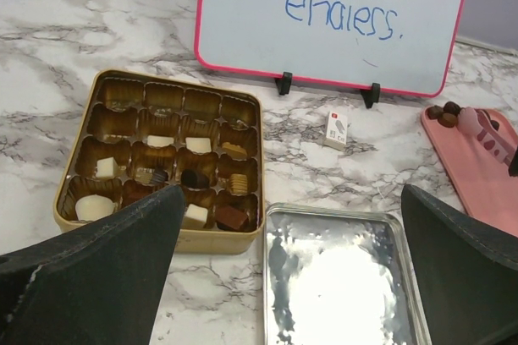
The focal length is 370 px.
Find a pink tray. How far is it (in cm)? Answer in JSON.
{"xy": [498, 200], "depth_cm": 59.0}
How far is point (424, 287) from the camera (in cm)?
12.1
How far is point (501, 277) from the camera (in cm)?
7.4
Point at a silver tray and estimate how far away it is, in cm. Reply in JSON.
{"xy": [338, 292], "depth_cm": 40.6}
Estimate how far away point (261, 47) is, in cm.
51.2
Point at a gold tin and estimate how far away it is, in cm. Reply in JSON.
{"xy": [142, 106], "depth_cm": 38.4}
